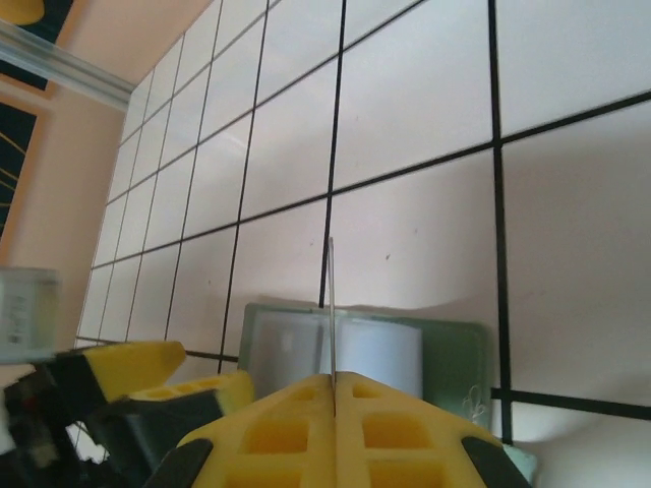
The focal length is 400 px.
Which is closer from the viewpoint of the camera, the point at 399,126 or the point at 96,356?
the point at 399,126

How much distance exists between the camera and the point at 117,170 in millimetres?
617

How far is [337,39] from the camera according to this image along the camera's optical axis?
268mm

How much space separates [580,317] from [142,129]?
583mm

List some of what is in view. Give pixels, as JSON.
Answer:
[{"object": "card", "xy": [331, 305]}]

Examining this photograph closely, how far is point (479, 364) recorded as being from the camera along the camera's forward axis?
0.498 ft

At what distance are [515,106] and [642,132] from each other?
4.8cm

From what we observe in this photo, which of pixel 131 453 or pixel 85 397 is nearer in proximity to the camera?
pixel 131 453

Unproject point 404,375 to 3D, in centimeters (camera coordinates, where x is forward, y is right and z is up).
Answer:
(17.4, 3.4, -5.5)

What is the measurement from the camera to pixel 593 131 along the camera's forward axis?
14.2cm

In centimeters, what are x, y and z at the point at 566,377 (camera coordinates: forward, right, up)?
(13.1, 7.9, -4.3)

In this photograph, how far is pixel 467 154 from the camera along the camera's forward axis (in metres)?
0.177

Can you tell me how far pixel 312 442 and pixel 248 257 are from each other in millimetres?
232

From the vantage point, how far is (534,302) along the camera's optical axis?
14.3 centimetres

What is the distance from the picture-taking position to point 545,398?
134mm

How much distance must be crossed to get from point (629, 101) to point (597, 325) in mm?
77

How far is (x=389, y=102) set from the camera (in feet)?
0.720

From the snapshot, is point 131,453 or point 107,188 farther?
point 107,188
